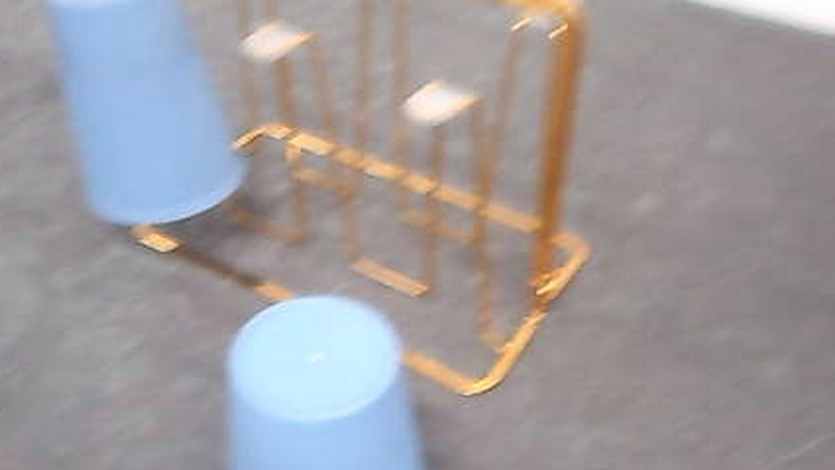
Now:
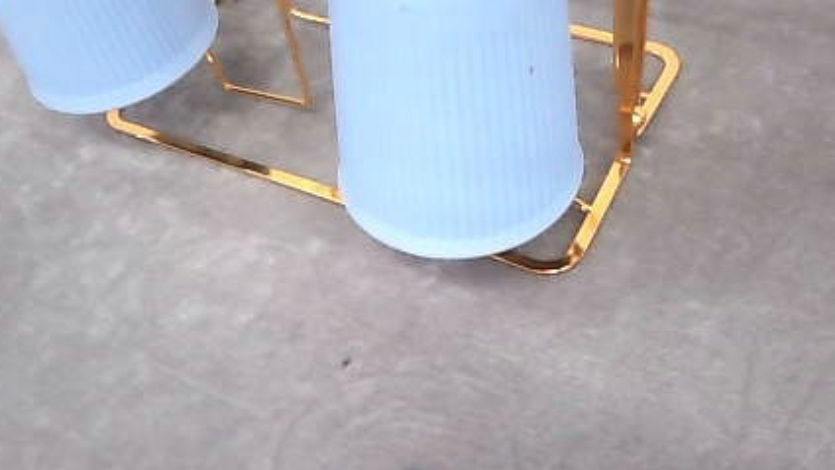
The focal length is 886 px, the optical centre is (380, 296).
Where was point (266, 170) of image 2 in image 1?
[262, 283]
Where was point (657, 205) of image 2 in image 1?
[556, 354]
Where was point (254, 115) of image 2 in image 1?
[257, 241]
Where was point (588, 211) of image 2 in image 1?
[502, 353]
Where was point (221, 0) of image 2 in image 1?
[240, 151]
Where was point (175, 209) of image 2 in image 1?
[186, 304]
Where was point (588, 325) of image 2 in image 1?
[495, 433]
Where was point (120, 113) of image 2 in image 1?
[149, 227]
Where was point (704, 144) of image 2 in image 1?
[595, 316]
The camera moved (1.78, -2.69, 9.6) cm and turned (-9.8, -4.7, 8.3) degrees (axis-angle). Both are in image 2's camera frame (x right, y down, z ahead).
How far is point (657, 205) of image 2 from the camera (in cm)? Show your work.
Same point in image 1: (556, 354)
Lens distortion: small
Without the rotation = (556, 354) rotated by (9.8, 4.7, -8.3) degrees = (630, 170)
Shift in y = 170 - 205 = -35 px
Pixels from centre = 170 - 296 = -126 px
Depth = (focal length * move down - pixels from centre * move ahead) / shift = (886 * (-2.69) - (-126) * 9.6) / (-35) = (-2383.34 - (-1209.6)) / (-35) = -1173.74 / (-35) = 33.5 cm
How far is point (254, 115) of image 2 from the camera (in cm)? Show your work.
Same point in image 1: (257, 241)
Lens distortion: small
Without the rotation = (257, 241) rotated by (9.8, 4.7, -8.3) degrees = (310, 101)
Shift in x = 310 - 254 = 56 px
Pixels from centre = 310 - 380 = -70 px
Depth = (focal length * move right - pixels from centre * move ahead) / shift = (886 * 1.78 - (-70) * 9.6) / 56 = (1577.08 - (-672)) / 56 = 2249.08 / 56 = 40.2 cm
